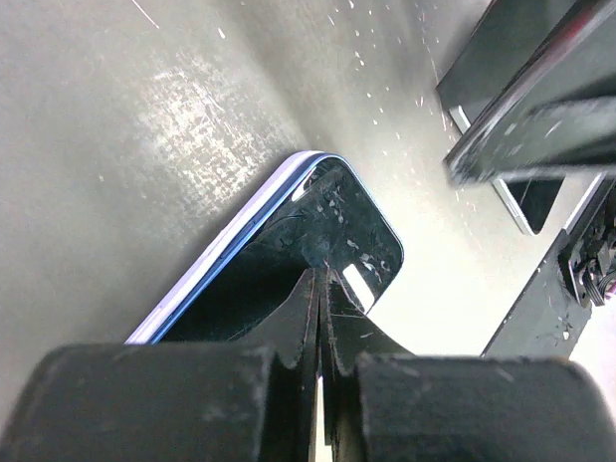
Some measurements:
How much distance separates the camera from the lavender phone case near [224, 246] in inches?
Answer: 5 inches
Would the surface at [77, 71] be more than 9 inches from the camera in this shot?
Answer: No
Let me know the depth of the surface at [345, 171]. (in inches)
Answer: 6 inches
I'd like to know which is nearer the camera: the surface at [129, 207] or the surface at [281, 301].
Answer: The surface at [129, 207]
